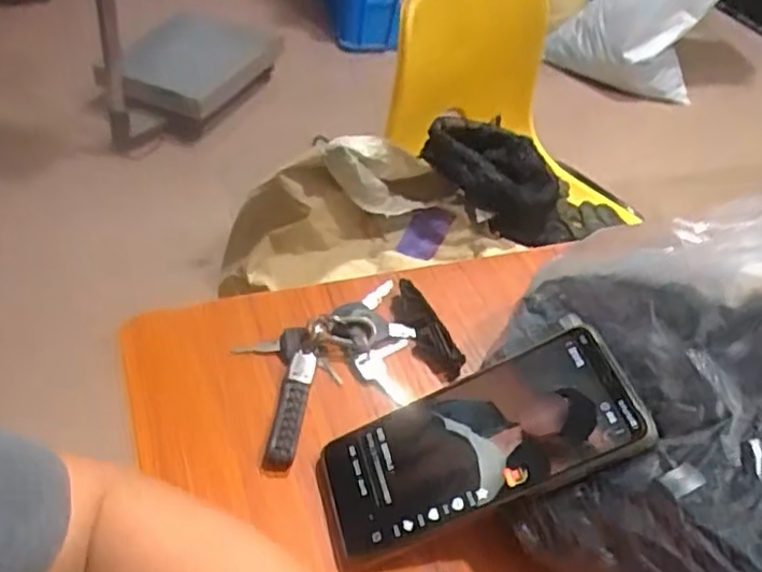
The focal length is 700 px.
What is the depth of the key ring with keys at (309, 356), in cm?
45.3
